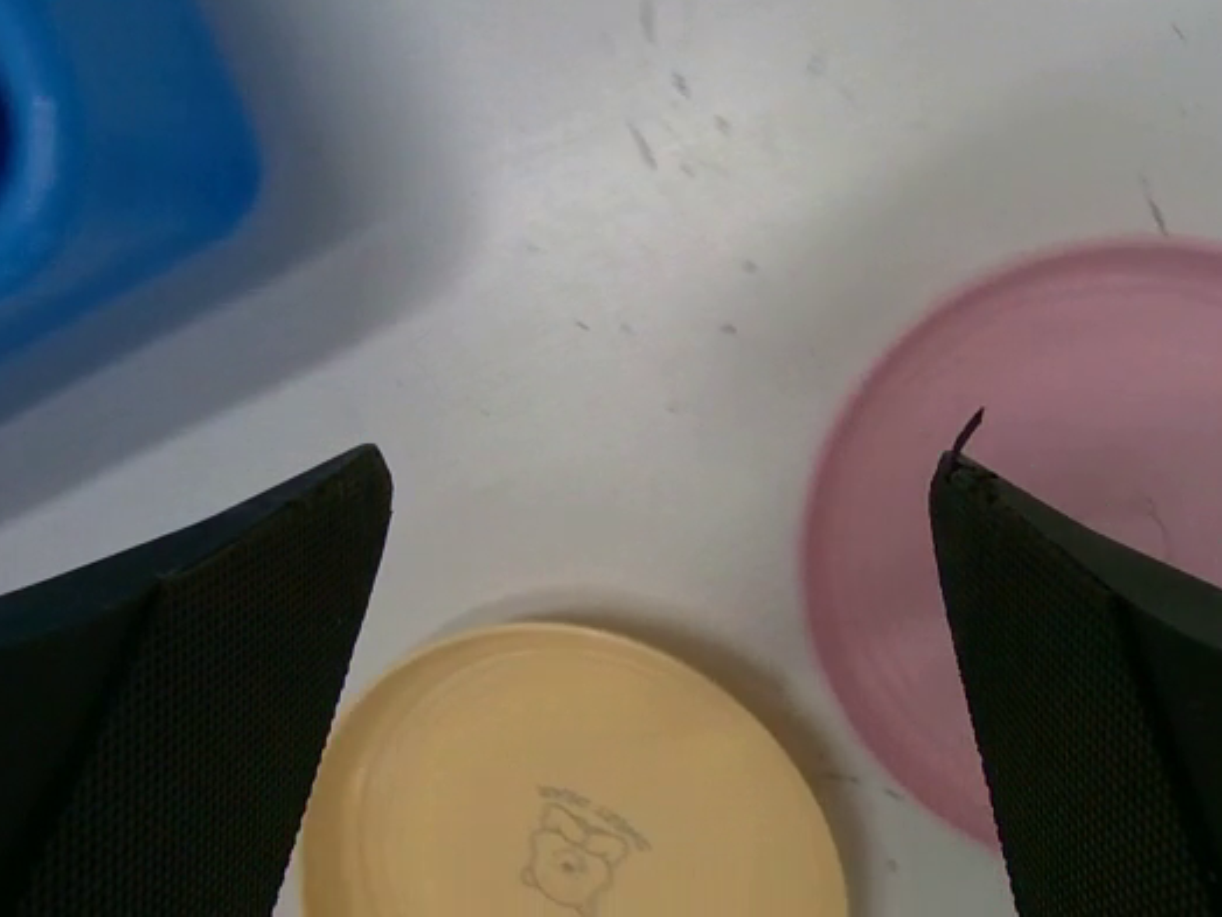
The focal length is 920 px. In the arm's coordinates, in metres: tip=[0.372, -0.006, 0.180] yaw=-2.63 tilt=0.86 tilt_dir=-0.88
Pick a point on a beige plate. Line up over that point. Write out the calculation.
Beige plate: pixel (532, 771)
Where the gripper would land: (777, 400)
Gap right in the image ≈ -0.089 m
Gap up in the image ≈ -0.137 m
Image right, in the arm's axes = (cos(yaw), sin(yaw)) = (cos(-2.63), sin(-2.63)) = (-0.872, -0.490)
Image up, in the arm's axes = (-sin(yaw), cos(yaw)) = (0.490, -0.872)
Move = gap right * image right + gap up * image up = -0.089 * (-0.872, -0.490) + (-0.137) * (0.490, -0.872) = (0.010, 0.163) m
New position = tip + move = (0.372, -0.006) + (0.010, 0.163) = (0.382, 0.157) m
Distance to move = sqrt(0.010^2 + 0.163^2) = 0.163 m
Lined up already (within 0.02 m)? 0.163 >= 0.02, so no
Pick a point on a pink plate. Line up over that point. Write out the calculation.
Pink plate: pixel (1211, 404)
Where the gripper would land: (777, 400)
Gap right in the image ≈ 0.137 m
Gap up in the image ≈ 0.001 m
Image right, in the arm's axes = (cos(yaw), sin(yaw)) = (cos(-2.63), sin(-2.63)) = (-0.872, -0.490)
Image up, in the arm's axes = (-sin(yaw), cos(yaw)) = (0.490, -0.872)
Move = gap right * image right + gap up * image up = 0.137 * (-0.872, -0.490) + 0.001 * (0.490, -0.872) = (-0.119, -0.068) m
New position = tip + move = (0.372, -0.006) + (-0.119, -0.068) = (0.253, -0.074) m
Distance to move = sqrt((-0.119)^2 + (-0.068)^2) = 0.137 m
Lined up already (within 0.02 m)? 0.137 >= 0.02, so no
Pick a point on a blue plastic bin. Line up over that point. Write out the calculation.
Blue plastic bin: pixel (101, 145)
Where the gripper would land: (777, 400)
Gap right in the image ≈ -0.163 m
Gap up in the image ≈ 0.071 m
Image right, in the arm's axes = (cos(yaw), sin(yaw)) = (cos(-2.63), sin(-2.63)) = (-0.872, -0.490)
Image up, in the arm's axes = (-sin(yaw), cos(yaw)) = (0.490, -0.872)
Move = gap right * image right + gap up * image up = -0.163 * (-0.872, -0.490) + 0.071 * (0.490, -0.872) = (0.177, 0.018) m
New position = tip + move = (0.372, -0.006) + (0.177, 0.018) = (0.549, 0.012) m
Distance to move = sqrt(0.177^2 + 0.018^2) = 0.178 m
Lined up already (within 0.02 m)? 0.178 >= 0.02, so no
